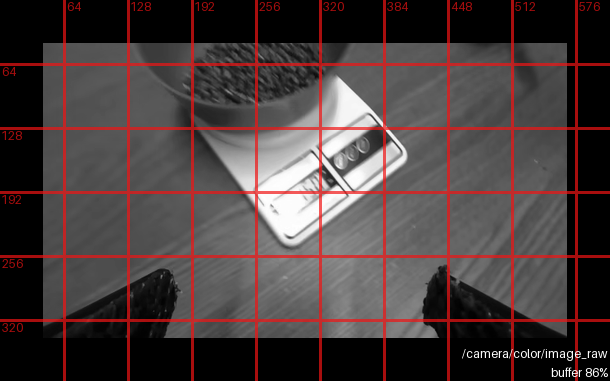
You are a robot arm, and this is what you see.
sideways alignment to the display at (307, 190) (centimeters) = 0.1 right
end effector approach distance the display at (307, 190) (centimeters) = 14.7
